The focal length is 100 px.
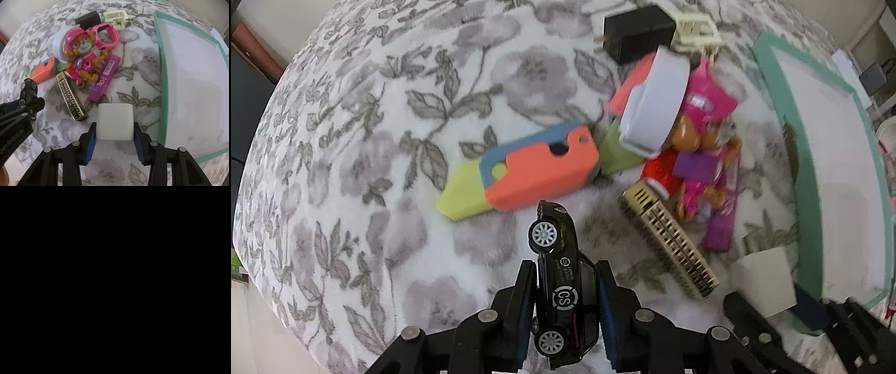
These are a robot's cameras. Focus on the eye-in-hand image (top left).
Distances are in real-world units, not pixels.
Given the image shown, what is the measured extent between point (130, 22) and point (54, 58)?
182 mm

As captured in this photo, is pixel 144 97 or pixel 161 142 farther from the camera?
pixel 144 97

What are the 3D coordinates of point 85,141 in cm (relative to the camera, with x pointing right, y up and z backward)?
(-2.7, -4.4, -8.1)

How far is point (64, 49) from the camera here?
11.2 cm

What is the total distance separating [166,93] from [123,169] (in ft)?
0.390

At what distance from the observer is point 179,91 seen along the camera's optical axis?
13.4cm

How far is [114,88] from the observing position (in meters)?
0.145

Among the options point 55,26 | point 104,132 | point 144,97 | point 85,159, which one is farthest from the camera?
point 55,26

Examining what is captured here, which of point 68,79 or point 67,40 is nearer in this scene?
point 67,40

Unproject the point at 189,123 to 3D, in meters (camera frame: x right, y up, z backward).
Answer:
(0.117, -0.045, -0.118)

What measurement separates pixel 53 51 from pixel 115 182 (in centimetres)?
21.5

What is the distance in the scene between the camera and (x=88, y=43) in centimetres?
11.3

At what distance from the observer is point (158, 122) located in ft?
0.414

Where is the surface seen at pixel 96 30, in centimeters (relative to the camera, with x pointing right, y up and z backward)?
(-2.8, 9.8, -13.1)

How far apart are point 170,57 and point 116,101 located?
126 mm

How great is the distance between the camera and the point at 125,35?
0.177 m

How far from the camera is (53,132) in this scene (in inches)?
5.14

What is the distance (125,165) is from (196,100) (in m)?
0.155

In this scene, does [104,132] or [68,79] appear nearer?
[104,132]

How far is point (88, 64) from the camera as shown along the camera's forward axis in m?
0.126

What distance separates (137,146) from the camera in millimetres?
87

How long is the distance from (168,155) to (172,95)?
3.81 inches

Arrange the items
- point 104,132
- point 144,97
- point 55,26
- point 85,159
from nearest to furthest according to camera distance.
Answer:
1. point 85,159
2. point 104,132
3. point 144,97
4. point 55,26
